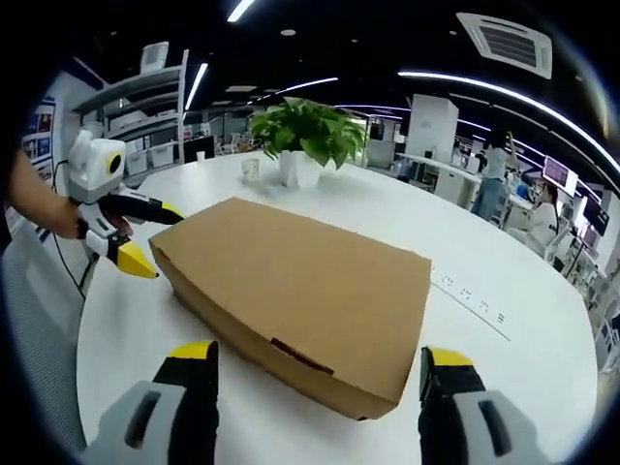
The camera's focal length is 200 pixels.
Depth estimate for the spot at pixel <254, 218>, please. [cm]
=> 23.8 cm
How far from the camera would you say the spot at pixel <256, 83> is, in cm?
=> 406.6 cm
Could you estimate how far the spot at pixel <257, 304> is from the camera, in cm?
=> 13.5 cm
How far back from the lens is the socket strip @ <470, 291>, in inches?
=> 11.3 in
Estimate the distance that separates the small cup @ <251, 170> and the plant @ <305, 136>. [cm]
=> 26.5 cm
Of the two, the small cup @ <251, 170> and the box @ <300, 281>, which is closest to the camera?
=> the box
